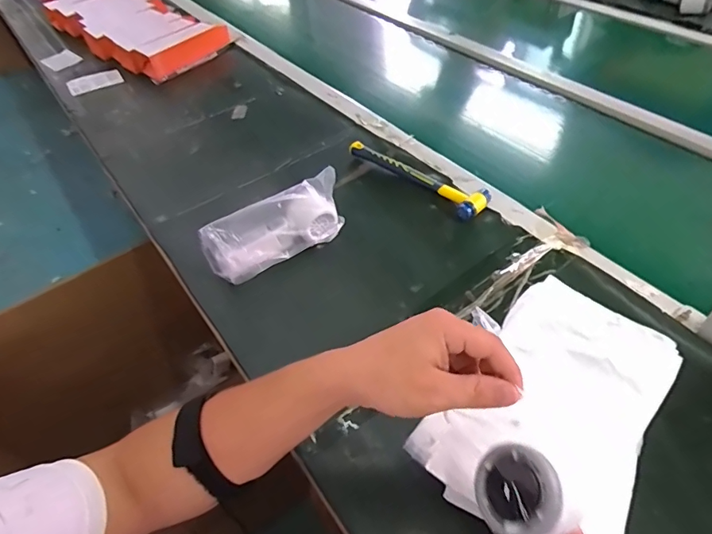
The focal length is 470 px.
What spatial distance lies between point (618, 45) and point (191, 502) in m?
1.90

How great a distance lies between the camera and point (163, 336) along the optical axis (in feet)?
3.11

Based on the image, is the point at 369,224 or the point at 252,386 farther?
the point at 369,224

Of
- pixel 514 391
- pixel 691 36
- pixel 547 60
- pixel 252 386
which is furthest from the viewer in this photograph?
pixel 547 60

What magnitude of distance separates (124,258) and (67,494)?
24.16 inches

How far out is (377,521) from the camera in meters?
0.53

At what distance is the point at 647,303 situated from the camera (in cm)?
53.2

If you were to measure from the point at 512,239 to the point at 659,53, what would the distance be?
149.6 centimetres

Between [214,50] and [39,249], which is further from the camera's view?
[39,249]

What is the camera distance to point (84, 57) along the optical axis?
3.601ft

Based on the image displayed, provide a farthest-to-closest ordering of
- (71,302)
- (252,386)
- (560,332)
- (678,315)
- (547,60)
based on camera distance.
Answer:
1. (547,60)
2. (71,302)
3. (678,315)
4. (560,332)
5. (252,386)

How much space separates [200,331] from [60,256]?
4.148 ft

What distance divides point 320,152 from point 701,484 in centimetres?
66.5

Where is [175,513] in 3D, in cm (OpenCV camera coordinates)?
(-14.7, 20.1, 38.5)

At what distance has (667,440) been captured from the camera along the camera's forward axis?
0.45m

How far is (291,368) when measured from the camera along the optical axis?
1.157ft

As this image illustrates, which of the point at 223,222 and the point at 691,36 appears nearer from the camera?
the point at 223,222

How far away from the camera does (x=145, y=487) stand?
0.38 metres

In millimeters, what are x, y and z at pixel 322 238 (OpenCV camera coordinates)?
(-46, -39, 648)

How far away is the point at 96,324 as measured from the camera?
88.7cm

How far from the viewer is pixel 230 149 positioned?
919 millimetres

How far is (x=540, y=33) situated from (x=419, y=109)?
45.53 inches

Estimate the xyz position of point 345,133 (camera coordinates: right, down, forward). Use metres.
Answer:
(-0.019, -0.239, 0.845)
